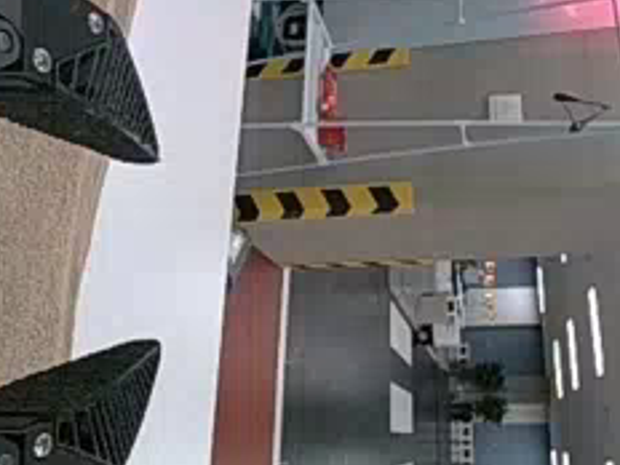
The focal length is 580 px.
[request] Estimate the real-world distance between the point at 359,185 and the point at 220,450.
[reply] I get 123.3 centimeters.
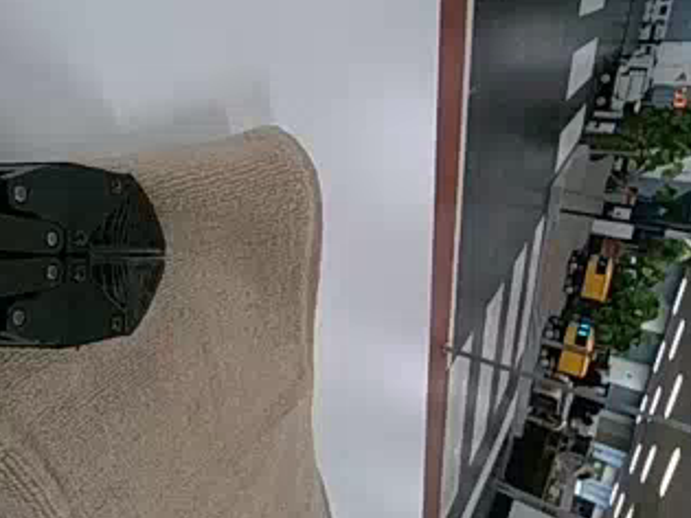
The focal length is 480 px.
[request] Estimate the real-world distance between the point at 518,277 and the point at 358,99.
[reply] I get 565.3 centimeters.
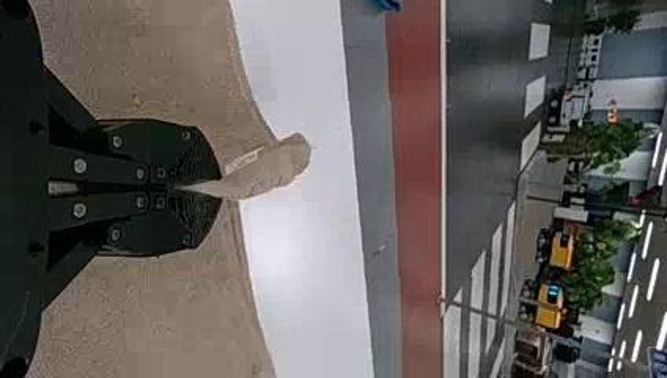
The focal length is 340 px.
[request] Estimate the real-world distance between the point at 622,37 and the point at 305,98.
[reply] I get 1568.4 centimeters.
